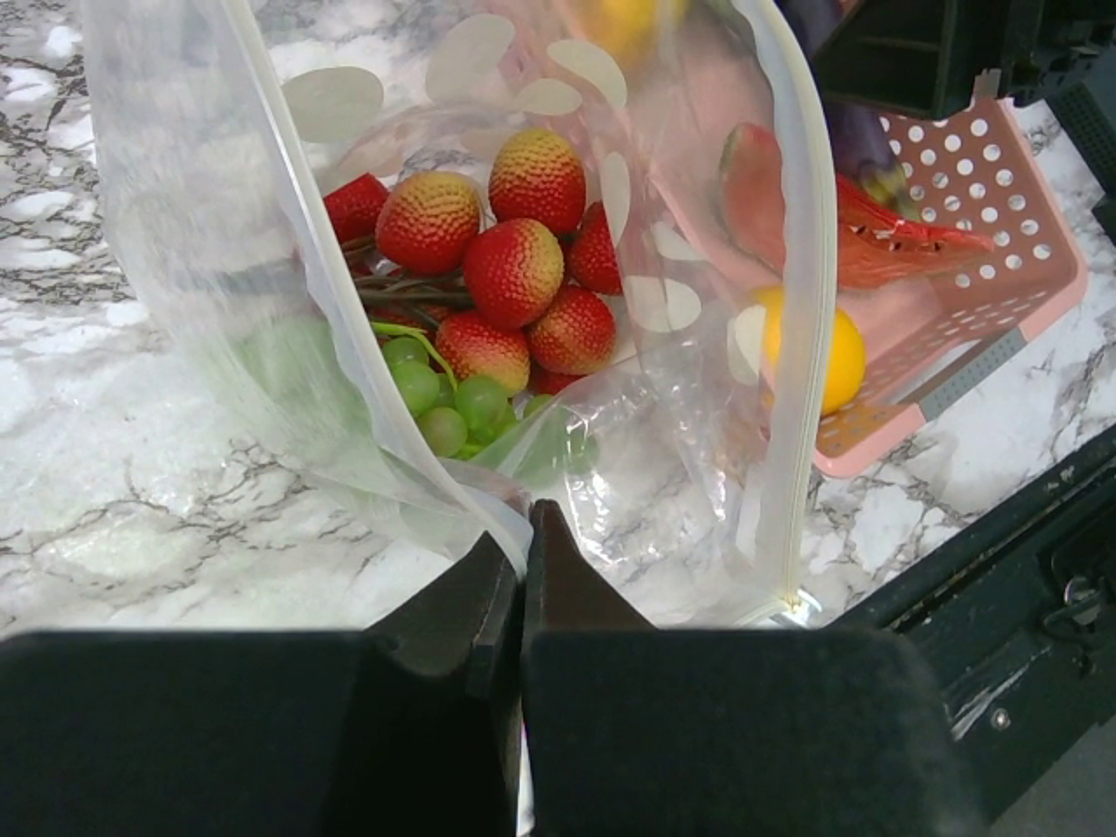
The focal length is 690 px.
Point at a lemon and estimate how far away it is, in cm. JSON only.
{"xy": [846, 356], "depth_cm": 33.0}
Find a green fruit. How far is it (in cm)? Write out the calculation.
Pixel: (415, 382)
Endpoints: (407, 361), (430, 408)
Size in the image = √((430 − 407)² + (408 − 361)²) = 52 px
Actual size ≈ 1.9 cm
Depth = focal length × actual size ÷ size in the image = 690 × 1.9 ÷ 52 = 25.2 cm
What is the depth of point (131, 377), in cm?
28.1
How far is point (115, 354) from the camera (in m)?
0.28
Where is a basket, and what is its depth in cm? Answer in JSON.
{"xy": [939, 335], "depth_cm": 38.2}
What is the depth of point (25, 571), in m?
0.26
